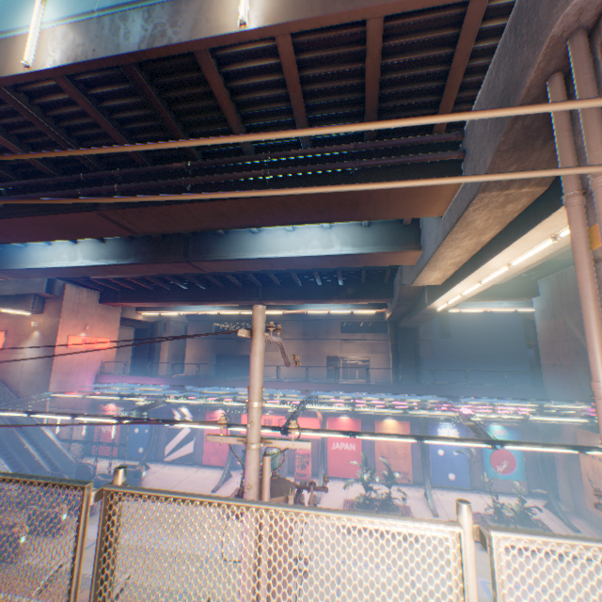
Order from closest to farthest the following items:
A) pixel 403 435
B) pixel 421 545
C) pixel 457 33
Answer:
pixel 457 33
pixel 403 435
pixel 421 545

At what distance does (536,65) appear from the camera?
15.3ft

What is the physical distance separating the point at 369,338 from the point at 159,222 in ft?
124

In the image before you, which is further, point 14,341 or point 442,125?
point 14,341

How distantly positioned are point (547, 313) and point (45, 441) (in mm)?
38096

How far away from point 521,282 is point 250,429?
25258 millimetres

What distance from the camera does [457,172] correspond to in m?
8.01

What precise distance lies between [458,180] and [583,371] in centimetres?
2303

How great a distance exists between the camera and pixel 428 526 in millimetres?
1732

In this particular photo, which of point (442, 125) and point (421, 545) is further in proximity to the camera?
point (421, 545)

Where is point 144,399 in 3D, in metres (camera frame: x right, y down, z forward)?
(-8.14, 5.11, 15.64)

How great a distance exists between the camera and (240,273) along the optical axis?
23078mm

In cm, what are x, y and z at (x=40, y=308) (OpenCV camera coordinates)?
(-2197, 60, 2542)

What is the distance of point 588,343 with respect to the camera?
4.07 m

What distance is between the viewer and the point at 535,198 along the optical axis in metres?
7.14

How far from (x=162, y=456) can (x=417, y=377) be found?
25.6 meters

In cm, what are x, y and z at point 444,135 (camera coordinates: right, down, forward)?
(375, -432, 787)

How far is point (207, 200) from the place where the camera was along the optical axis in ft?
30.5

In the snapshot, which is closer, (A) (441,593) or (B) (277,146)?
(B) (277,146)

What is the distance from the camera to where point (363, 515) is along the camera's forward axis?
5.94ft

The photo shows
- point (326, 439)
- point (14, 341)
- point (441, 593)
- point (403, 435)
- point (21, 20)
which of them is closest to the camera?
point (21, 20)

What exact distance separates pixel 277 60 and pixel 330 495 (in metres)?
23.1

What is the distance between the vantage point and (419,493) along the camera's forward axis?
2088 cm
